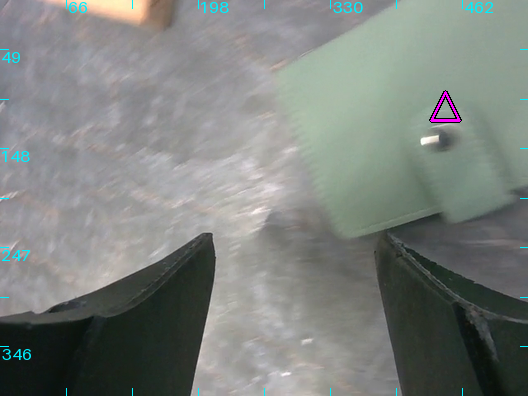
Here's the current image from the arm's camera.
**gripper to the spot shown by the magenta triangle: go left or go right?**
Easy: right.

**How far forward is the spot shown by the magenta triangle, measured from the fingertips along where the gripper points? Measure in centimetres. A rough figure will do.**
3 cm.

